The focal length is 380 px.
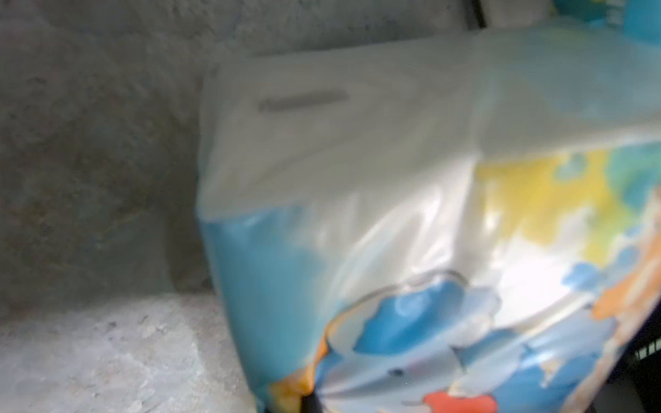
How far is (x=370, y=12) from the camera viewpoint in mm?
96

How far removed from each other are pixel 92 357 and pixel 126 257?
0.031 m

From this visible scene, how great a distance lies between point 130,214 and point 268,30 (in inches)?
2.03

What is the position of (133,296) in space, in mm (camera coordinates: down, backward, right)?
(22, -95, -53)

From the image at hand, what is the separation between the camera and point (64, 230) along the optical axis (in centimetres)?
7.8

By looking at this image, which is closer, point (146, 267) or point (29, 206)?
point (29, 206)

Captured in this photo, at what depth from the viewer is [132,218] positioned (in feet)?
0.279

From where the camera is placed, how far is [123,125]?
0.075m

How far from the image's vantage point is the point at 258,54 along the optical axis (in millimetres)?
84

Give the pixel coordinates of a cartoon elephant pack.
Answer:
[454, 226]

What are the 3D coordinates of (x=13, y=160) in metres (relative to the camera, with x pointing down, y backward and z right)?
(-0.008, -0.066, -0.062)

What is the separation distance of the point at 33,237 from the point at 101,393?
5.4 cm

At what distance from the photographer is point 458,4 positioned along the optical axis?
110 mm

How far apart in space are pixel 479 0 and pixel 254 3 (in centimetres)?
7.1

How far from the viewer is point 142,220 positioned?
3.43 inches

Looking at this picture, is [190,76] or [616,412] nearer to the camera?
[190,76]

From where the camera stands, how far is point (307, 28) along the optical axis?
8.8 centimetres
